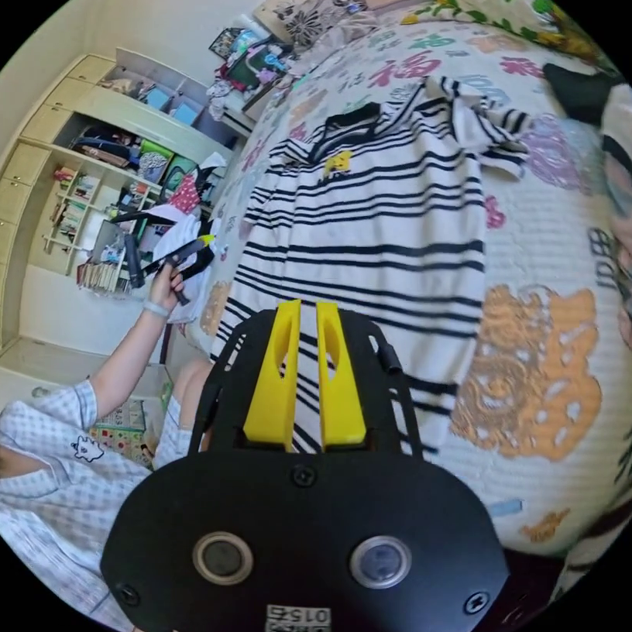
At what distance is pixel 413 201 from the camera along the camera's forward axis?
0.828ft

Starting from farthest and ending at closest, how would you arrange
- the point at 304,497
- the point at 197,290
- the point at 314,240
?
the point at 197,290 → the point at 314,240 → the point at 304,497

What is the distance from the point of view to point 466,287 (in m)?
0.19

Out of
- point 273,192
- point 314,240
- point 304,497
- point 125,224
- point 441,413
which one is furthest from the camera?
point 125,224

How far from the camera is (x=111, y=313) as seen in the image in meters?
2.06

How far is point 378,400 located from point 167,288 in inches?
19.06

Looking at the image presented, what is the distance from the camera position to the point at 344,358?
0.09 m

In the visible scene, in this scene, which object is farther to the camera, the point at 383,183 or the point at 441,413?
the point at 383,183

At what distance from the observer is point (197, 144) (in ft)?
6.13

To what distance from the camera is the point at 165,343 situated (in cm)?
271.5

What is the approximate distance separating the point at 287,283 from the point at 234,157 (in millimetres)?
2842

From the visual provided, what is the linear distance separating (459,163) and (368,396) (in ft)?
1.02

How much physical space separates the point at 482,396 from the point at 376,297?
0.544 ft

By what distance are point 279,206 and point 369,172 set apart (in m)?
0.22

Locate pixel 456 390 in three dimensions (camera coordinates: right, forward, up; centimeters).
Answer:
(13.3, 17.5, -7.1)

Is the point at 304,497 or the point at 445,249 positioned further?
the point at 445,249

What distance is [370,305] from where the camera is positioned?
10.47 inches

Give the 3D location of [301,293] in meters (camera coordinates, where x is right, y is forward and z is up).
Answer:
(-0.023, 0.345, 0.035)

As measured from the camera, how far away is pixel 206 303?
645 millimetres

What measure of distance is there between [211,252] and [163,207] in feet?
2.70

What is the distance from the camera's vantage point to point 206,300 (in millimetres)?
651

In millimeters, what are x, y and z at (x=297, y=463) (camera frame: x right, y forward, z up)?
(-4, 48, -38)

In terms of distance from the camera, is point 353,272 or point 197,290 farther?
point 197,290
